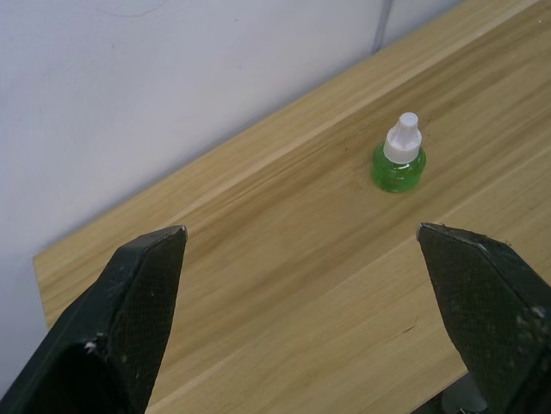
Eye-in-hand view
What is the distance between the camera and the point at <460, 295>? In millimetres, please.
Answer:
80 millimetres
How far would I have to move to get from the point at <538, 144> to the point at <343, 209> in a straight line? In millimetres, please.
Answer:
185 millimetres
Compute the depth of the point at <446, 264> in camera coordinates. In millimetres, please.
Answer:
87 millimetres
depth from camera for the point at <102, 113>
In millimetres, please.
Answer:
278 millimetres
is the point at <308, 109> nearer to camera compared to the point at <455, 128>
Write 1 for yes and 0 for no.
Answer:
0
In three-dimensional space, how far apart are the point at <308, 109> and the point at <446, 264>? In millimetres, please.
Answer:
316 millimetres
